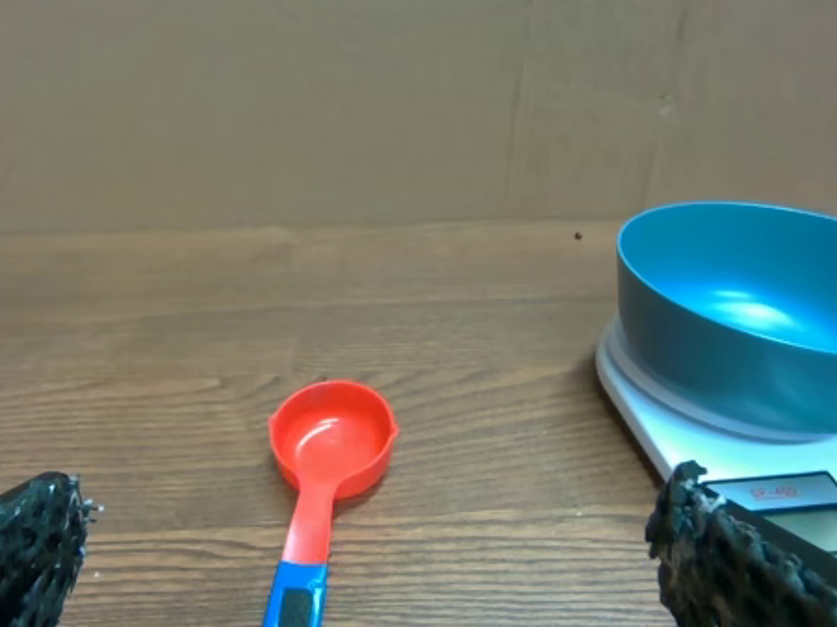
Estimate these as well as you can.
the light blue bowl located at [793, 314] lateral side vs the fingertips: Right.
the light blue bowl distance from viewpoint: 0.372 metres.
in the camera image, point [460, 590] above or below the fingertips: Below.
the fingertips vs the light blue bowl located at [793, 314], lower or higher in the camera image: Lower.
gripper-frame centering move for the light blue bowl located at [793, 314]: Right 0.260 metres and down 0.103 metres.
